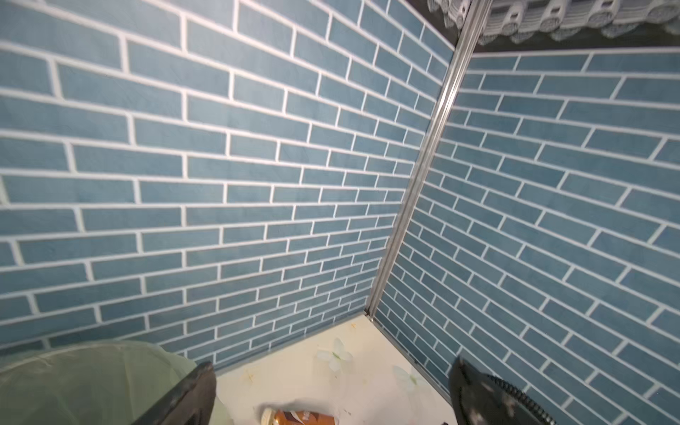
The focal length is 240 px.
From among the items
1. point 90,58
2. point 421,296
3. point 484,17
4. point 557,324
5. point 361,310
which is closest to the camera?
point 90,58

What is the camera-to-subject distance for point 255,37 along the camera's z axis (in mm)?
358

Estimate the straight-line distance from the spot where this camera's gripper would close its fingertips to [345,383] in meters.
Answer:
0.661

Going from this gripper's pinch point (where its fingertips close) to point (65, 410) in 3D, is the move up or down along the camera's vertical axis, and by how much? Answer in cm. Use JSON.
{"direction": "down", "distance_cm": 16.7}

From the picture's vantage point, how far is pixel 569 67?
0.493 m

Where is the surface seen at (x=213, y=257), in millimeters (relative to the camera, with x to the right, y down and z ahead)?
(-237, 47, 479)

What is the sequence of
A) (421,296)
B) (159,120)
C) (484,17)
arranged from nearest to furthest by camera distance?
(159,120)
(484,17)
(421,296)

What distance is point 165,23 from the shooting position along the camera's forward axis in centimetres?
30.0

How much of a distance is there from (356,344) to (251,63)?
0.752 m

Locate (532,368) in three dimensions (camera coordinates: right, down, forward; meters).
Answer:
(0.492, 0.308, 0.577)

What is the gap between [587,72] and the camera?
475mm

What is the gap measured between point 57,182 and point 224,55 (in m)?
0.269

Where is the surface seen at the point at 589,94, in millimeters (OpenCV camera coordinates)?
(513, -258, 474)

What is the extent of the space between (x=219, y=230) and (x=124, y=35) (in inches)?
11.07

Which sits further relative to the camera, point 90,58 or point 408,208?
point 408,208

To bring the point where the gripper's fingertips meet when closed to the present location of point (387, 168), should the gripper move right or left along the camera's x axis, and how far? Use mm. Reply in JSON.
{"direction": "right", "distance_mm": 162}

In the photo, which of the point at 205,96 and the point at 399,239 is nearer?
the point at 205,96

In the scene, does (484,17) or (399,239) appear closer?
(484,17)

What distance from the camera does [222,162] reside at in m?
0.410

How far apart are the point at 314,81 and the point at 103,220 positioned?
15.77 inches

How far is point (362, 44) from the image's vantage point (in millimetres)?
463

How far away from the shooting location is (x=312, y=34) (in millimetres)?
402

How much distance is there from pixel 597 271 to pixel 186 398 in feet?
2.345

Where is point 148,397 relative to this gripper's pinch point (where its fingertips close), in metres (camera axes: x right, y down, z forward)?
(-0.256, 0.165, 0.239)

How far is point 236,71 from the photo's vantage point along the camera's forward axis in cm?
36.3

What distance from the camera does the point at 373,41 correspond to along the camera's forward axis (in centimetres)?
47.5

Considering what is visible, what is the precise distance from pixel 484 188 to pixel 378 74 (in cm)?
38.6
